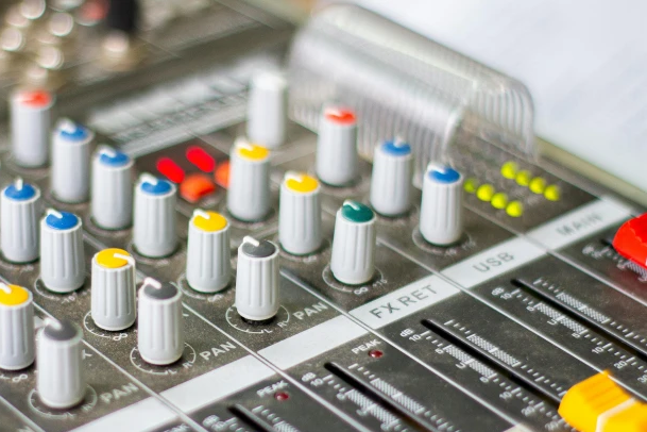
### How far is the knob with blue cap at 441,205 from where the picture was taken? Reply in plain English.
The depth at the knob with blue cap at 441,205 is 38 cm.

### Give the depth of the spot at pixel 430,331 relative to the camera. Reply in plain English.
The distance between the lens and the spot at pixel 430,331 is 35 cm.

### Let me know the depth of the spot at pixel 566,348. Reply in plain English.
The depth of the spot at pixel 566,348 is 35 cm.

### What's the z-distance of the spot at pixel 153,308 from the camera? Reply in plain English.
The camera sees the spot at pixel 153,308 at a depth of 33 cm.

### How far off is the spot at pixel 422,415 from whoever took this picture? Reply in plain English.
Measured from the camera, the spot at pixel 422,415 is 33 cm away.

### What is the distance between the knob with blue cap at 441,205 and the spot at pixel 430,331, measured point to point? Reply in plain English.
Measured point to point, the knob with blue cap at 441,205 and the spot at pixel 430,331 are 3 cm apart.

